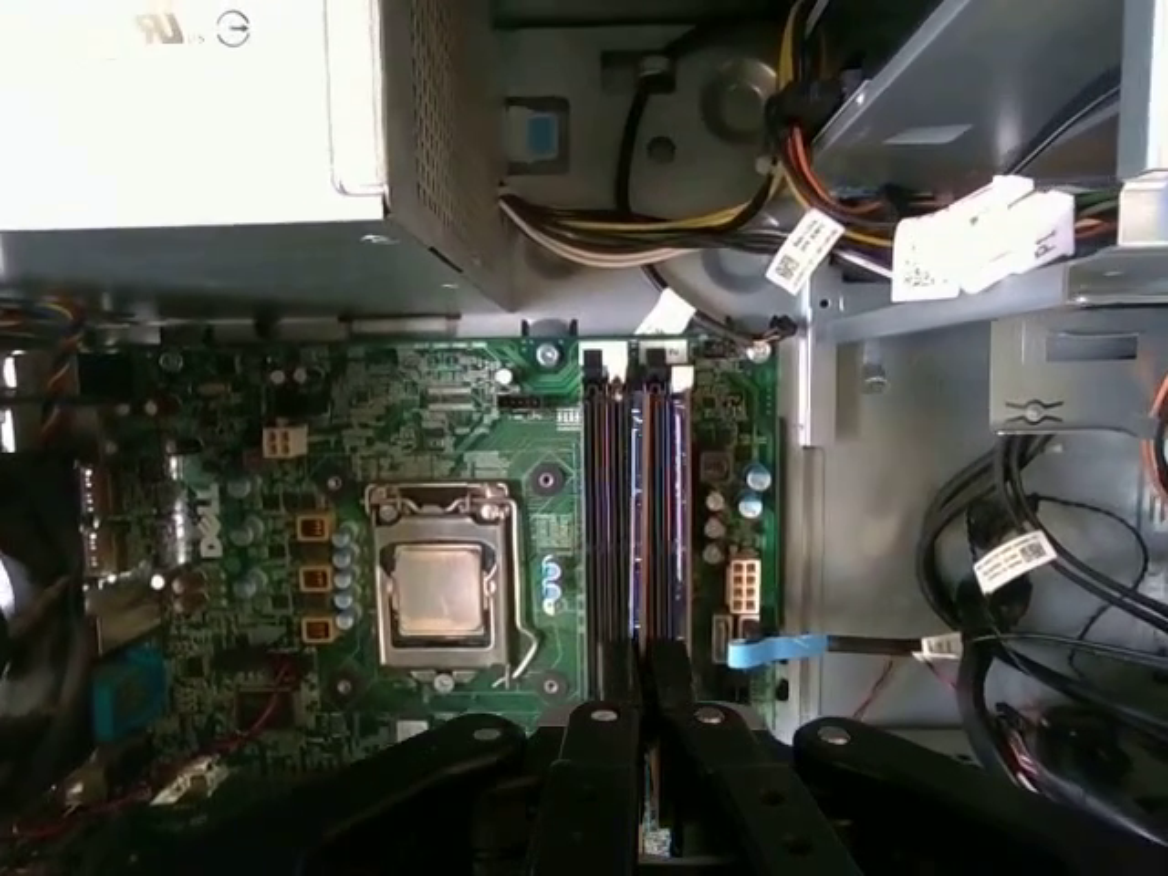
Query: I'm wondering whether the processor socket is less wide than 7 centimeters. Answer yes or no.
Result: yes
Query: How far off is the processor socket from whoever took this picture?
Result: It's roughly 25.3 centimeters from the lens.
